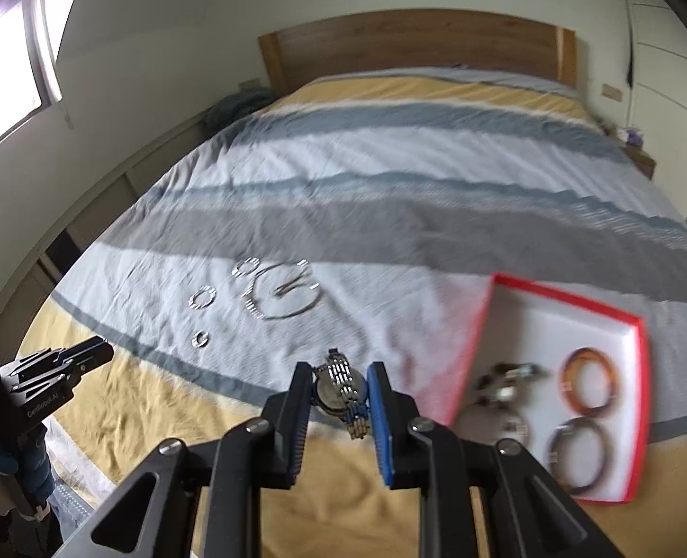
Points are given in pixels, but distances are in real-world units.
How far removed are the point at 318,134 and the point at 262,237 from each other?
525 millimetres

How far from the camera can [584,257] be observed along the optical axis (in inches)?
12.43

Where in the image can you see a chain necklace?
(283,293)

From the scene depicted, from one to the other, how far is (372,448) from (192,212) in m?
0.610

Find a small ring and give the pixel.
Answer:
(200, 339)

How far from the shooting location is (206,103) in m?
1.565

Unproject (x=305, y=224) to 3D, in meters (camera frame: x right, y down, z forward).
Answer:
(-0.061, -0.089, 0.467)

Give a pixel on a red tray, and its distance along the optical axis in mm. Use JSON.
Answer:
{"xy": [487, 336], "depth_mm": 274}

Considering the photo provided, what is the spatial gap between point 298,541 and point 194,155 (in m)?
1.094

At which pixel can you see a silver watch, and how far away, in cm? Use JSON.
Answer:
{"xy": [340, 392], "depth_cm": 11.0}

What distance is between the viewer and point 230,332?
0.333 metres

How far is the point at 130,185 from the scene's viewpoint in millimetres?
1200

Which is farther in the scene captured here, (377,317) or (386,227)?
(386,227)

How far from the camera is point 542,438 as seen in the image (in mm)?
189

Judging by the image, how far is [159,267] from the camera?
46.5 centimetres

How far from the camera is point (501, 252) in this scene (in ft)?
1.150

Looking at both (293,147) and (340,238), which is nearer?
(340,238)

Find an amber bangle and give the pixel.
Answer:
(590,378)

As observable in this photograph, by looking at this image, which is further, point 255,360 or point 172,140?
point 172,140

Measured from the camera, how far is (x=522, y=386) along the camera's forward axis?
229mm

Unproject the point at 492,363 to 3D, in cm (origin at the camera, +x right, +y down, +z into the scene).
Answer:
(14.9, 8.2, 25.3)

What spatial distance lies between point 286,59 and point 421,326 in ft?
6.013
